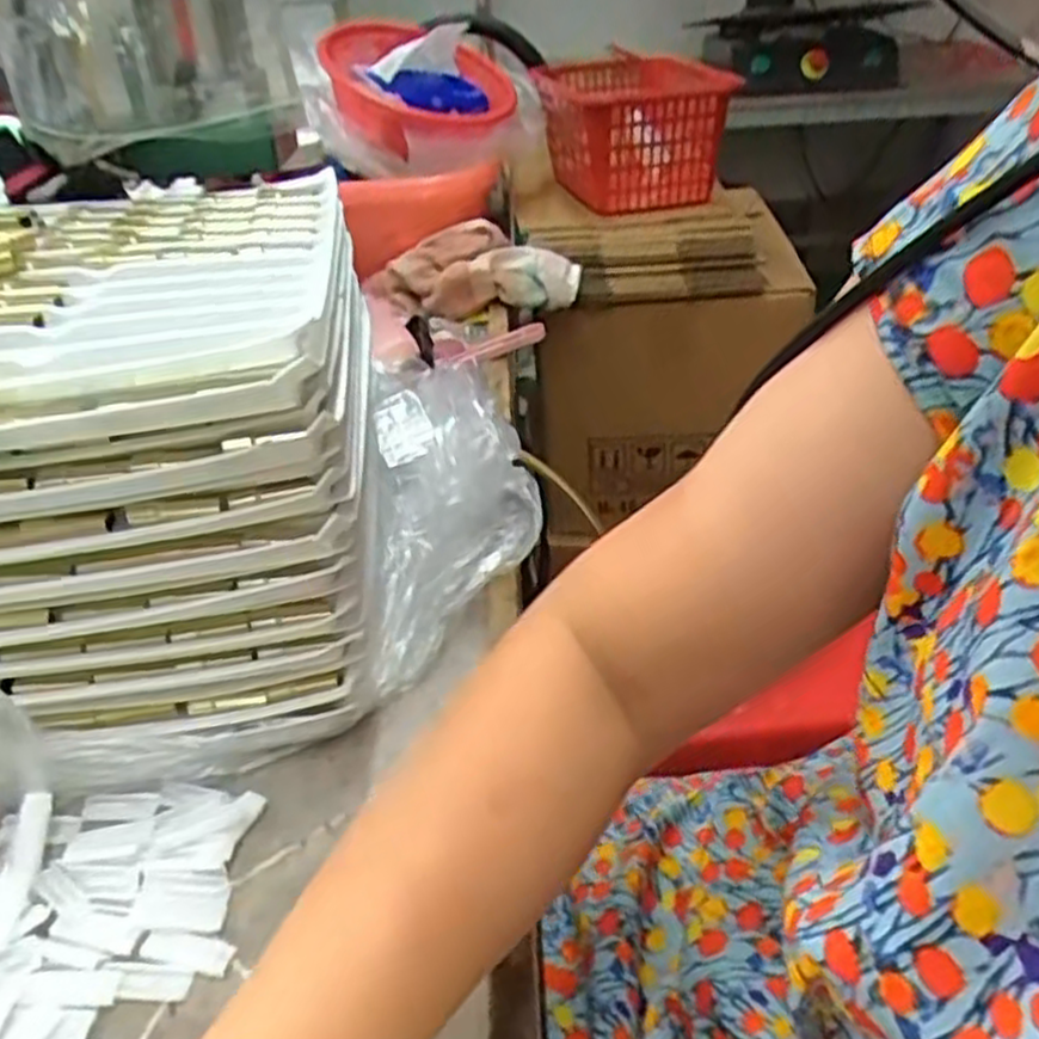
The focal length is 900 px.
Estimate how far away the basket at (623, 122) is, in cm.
107.6
